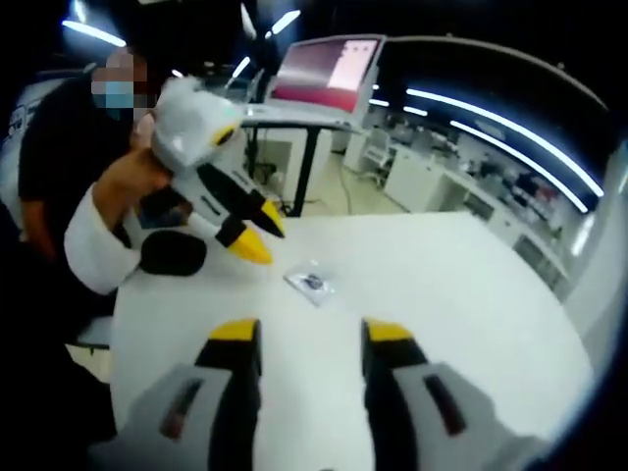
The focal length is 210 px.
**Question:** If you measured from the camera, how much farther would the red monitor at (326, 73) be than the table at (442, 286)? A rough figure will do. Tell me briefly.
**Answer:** The red monitor at (326, 73) is 10 centimetres farther back.

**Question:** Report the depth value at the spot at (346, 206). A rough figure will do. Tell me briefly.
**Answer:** About 233 centimetres from the camera.

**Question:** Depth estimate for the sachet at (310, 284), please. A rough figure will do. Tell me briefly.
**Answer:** I'd say 25 centimetres.

